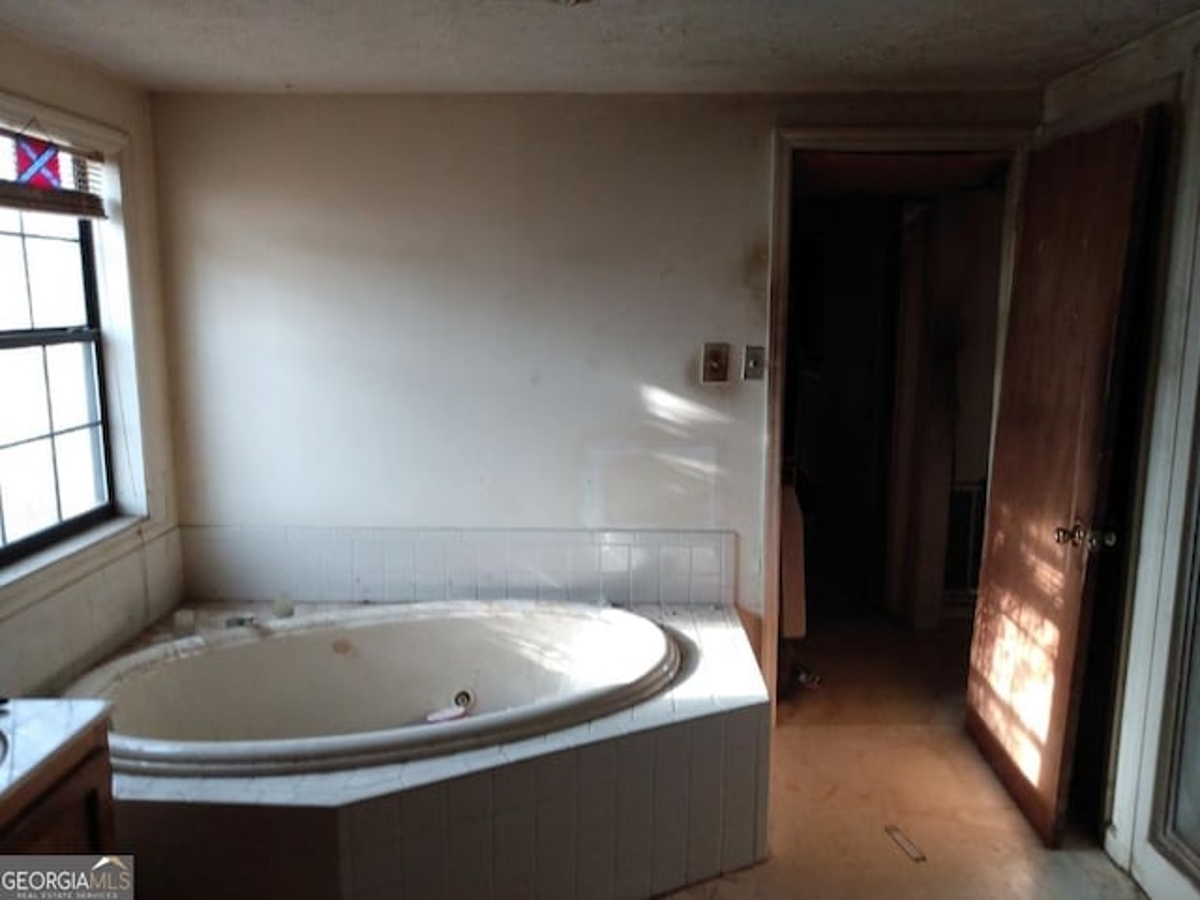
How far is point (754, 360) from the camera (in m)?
3.059
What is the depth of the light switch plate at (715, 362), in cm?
306.2
